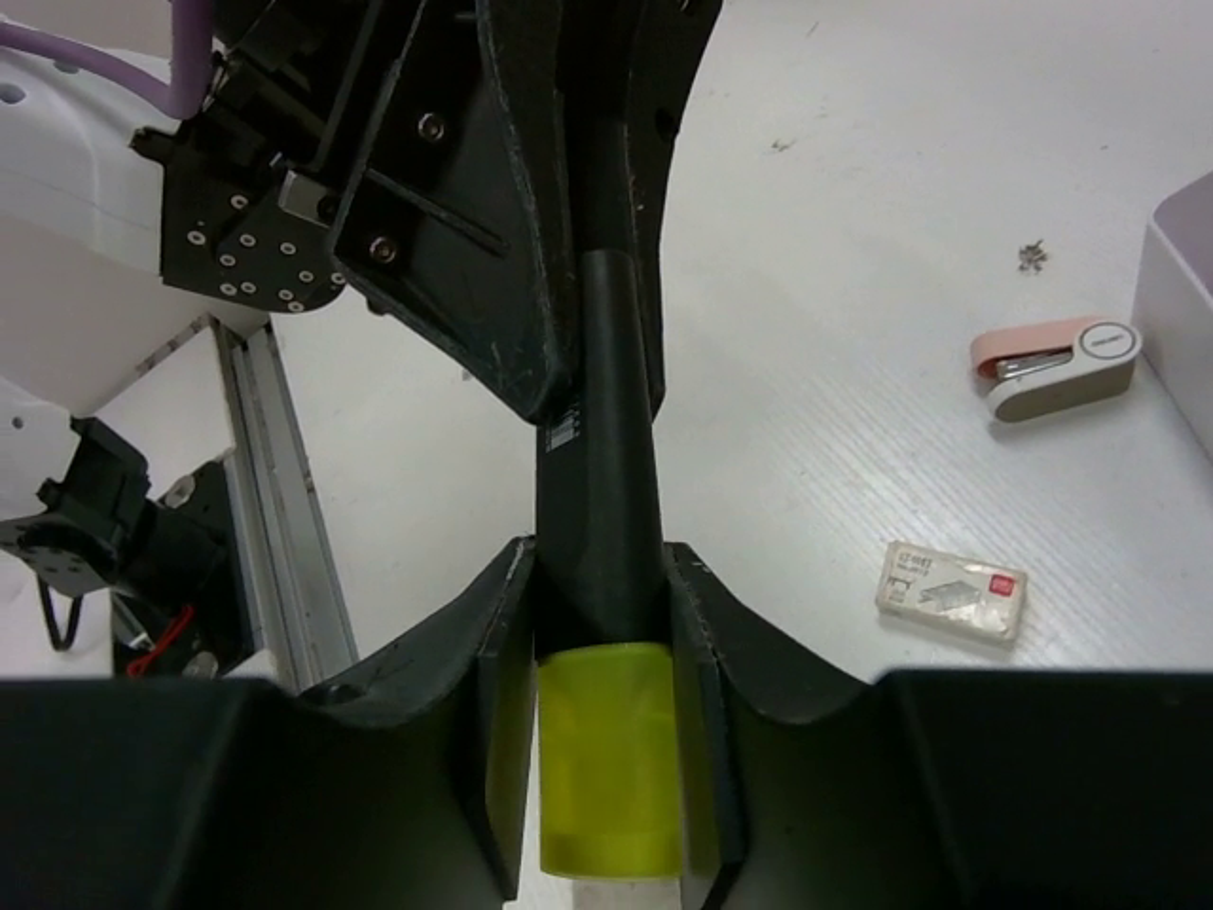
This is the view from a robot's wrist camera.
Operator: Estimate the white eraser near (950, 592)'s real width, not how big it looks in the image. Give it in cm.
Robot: 3.0
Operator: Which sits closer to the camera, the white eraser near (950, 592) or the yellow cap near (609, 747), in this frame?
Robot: yellow cap
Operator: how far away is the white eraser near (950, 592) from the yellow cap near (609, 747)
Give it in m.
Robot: 0.247
